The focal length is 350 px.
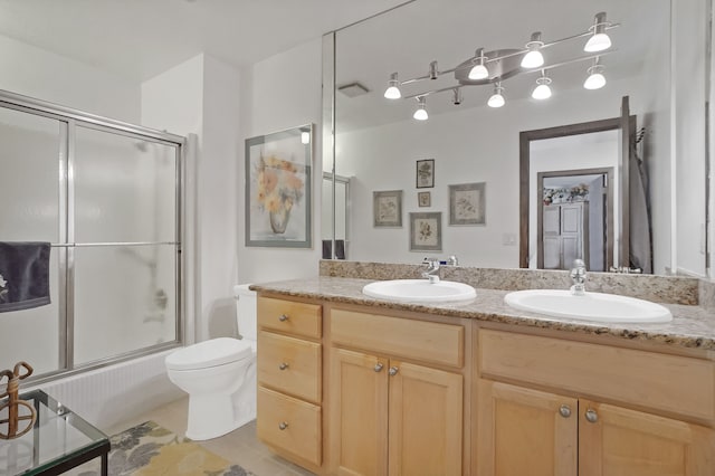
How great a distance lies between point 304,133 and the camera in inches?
91.7

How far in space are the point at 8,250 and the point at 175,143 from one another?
3.80 ft

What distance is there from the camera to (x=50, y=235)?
2078 mm

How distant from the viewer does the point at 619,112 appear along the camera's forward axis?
4.79 feet

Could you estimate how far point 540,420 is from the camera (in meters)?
1.08

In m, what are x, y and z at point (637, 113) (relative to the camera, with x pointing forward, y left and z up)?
(1.43, -1.13, 0.50)

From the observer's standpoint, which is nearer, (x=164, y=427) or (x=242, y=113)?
(x=164, y=427)

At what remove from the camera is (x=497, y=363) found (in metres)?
1.14

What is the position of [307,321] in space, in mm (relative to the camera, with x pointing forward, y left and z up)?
(1548, 217, -364)

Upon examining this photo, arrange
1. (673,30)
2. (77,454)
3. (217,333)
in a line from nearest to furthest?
1. (77,454)
2. (673,30)
3. (217,333)

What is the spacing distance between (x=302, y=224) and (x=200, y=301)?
0.93 metres

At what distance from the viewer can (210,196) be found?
2.55 m

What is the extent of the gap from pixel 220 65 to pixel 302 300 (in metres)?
1.99

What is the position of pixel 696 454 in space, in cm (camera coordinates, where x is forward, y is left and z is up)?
(89, -85, -54)

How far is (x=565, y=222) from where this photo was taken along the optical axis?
1.56 meters

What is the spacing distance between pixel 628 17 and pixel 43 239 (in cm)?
315

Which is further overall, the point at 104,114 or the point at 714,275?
the point at 104,114

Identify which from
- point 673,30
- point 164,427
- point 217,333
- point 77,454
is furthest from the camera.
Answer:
point 217,333

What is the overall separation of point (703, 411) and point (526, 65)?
140 centimetres

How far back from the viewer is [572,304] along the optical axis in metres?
1.34

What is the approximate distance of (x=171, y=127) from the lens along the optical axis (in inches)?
106

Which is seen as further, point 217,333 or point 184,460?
point 217,333

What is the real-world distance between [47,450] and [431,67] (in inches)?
88.6
